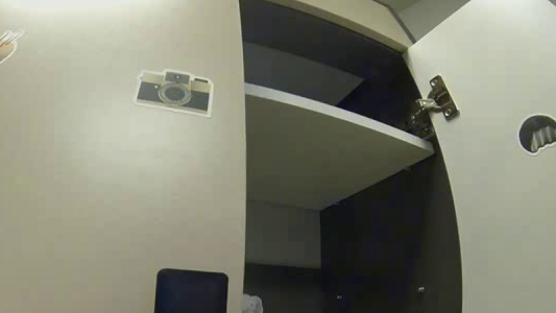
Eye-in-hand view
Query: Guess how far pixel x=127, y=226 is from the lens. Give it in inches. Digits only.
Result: 5.8
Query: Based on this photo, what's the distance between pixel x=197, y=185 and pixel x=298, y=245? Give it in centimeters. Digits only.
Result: 39.5
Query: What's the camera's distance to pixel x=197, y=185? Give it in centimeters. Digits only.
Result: 17.4
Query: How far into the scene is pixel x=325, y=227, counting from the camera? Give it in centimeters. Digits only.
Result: 54.2
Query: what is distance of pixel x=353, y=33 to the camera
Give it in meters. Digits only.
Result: 0.380
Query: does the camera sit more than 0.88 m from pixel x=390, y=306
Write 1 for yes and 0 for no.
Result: 0
